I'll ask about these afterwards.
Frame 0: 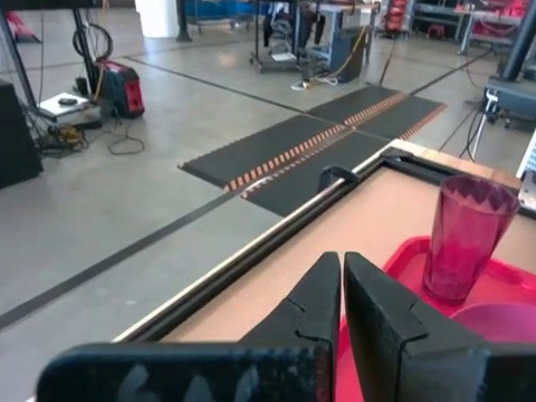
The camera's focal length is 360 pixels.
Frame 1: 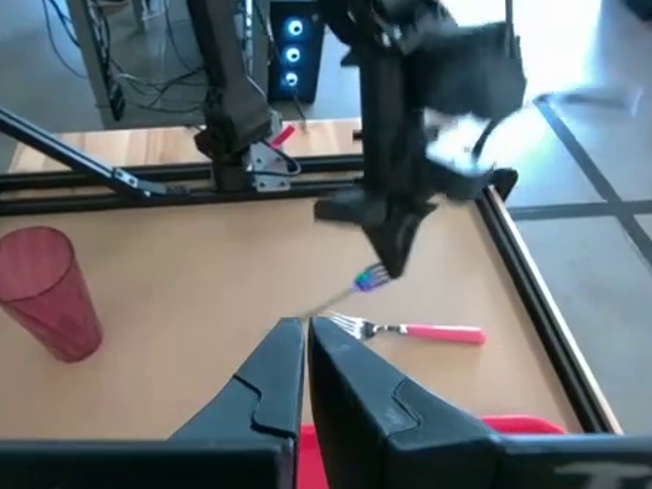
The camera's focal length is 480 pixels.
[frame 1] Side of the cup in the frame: left.
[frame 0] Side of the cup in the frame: right.
